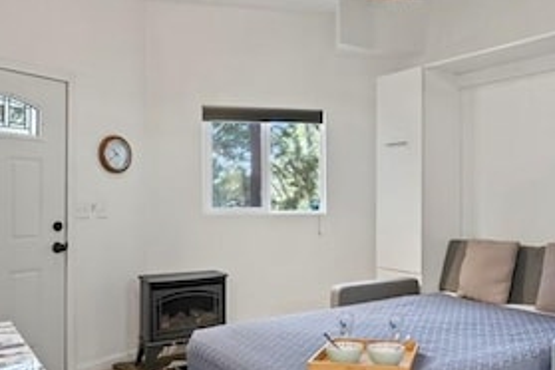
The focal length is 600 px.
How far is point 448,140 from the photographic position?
177 inches

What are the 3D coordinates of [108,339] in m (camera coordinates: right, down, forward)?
(-1.23, 1.18, 4.92)

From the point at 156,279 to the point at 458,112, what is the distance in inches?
104

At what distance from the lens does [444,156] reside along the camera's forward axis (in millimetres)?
4473

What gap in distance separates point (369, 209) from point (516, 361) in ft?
9.91

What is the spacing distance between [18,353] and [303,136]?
4.06 meters

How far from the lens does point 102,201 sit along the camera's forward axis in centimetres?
491

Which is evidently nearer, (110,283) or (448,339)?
(448,339)

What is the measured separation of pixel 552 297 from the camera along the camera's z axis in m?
3.39

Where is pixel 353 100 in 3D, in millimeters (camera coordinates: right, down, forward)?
(713, -765, 5443)

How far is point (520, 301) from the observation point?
12.2ft

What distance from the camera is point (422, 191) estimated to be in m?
4.38

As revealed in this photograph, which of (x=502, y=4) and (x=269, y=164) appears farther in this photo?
(x=269, y=164)

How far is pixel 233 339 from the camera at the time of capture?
3.01m

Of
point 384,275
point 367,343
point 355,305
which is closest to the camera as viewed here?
point 367,343

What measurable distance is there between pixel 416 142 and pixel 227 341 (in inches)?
86.7

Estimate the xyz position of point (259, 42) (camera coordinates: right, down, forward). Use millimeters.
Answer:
(-111, -1228, 5373)

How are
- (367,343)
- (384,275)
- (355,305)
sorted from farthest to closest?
1. (384,275)
2. (355,305)
3. (367,343)

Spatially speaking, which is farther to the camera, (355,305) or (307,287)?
(307,287)

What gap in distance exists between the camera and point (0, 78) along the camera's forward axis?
4.41 meters

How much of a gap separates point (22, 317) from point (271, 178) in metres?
2.11

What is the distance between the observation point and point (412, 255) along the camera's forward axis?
4.45 m

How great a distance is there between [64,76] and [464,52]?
289 cm
